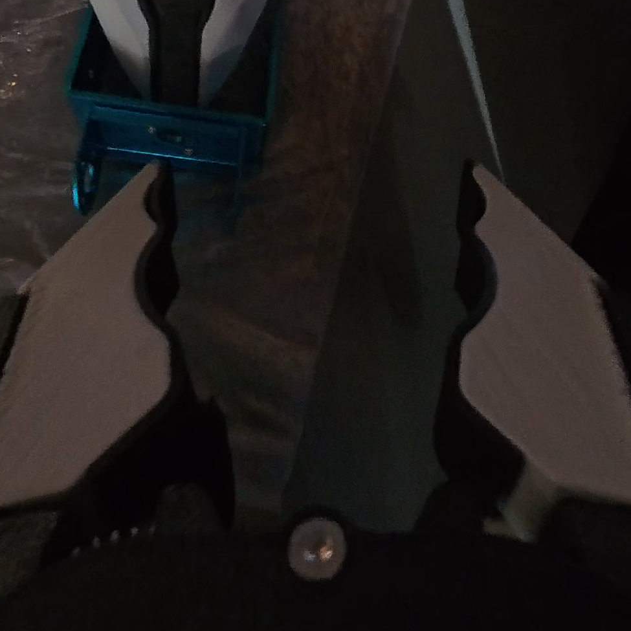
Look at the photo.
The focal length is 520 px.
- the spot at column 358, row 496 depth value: 150 mm
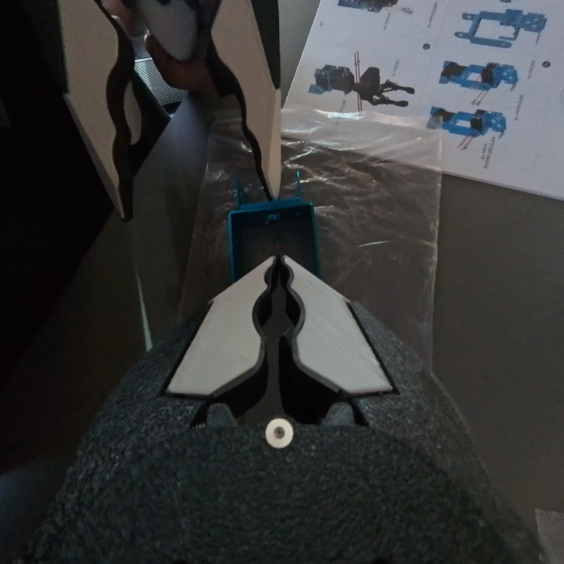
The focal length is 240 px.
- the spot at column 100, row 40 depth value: 112 mm
